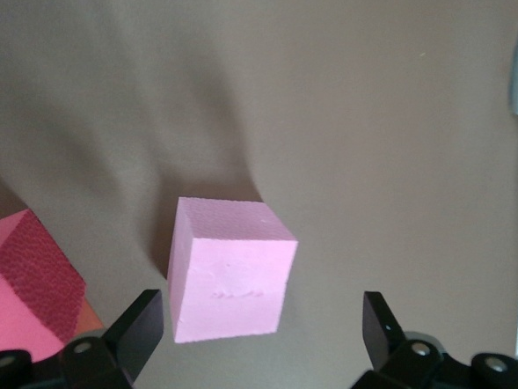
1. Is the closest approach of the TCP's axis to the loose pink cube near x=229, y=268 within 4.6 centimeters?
Yep.
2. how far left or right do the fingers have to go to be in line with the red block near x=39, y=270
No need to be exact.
0.11 meters left.
